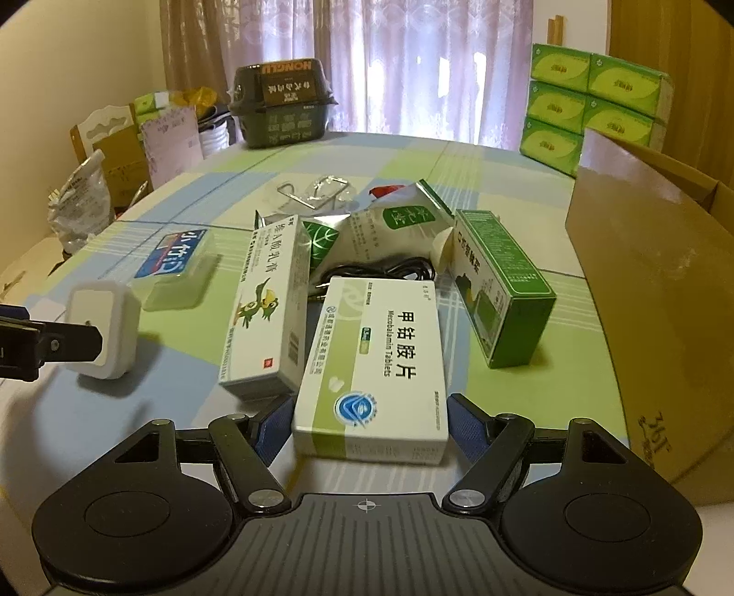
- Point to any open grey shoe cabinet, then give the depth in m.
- This photo doesn't show any open grey shoe cabinet.
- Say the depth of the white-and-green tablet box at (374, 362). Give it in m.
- 0.172 m.
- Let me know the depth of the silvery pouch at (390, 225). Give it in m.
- I'd say 0.260 m.
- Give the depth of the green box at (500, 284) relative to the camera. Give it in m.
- I'd estimate 0.178 m.
